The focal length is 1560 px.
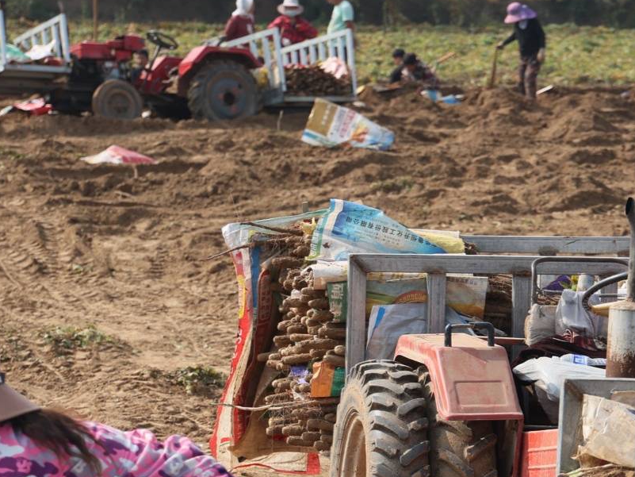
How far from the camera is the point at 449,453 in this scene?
16.8 feet

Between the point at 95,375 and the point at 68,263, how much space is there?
10.0ft

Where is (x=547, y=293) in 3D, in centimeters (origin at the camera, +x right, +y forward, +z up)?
(95, 640, -22)

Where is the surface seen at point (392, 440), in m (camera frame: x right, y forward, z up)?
(0.25, 5.25, -0.68)

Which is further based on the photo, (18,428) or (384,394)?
(384,394)

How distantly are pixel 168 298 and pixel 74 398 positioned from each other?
8.54 feet

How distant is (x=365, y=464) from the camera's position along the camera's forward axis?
5.75m

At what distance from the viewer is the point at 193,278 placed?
12.2 metres

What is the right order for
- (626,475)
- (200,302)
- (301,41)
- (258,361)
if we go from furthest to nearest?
(301,41)
(200,302)
(258,361)
(626,475)

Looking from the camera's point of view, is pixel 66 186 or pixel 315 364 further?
pixel 66 186

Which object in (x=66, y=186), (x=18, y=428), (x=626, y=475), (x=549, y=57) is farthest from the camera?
(x=549, y=57)

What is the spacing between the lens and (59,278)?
1214 cm

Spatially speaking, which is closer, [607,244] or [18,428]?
[18,428]

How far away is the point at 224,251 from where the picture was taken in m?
12.6

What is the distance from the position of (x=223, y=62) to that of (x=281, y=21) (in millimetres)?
2075

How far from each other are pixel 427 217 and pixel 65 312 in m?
3.97

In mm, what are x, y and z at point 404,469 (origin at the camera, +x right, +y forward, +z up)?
(292, 5210, -777)

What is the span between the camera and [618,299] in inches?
231

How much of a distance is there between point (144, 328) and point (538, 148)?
747 cm

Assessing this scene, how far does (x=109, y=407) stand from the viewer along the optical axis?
8.83m

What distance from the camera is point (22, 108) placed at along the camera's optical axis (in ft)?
61.0

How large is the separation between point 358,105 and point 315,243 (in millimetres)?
13143

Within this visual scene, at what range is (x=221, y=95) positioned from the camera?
723 inches
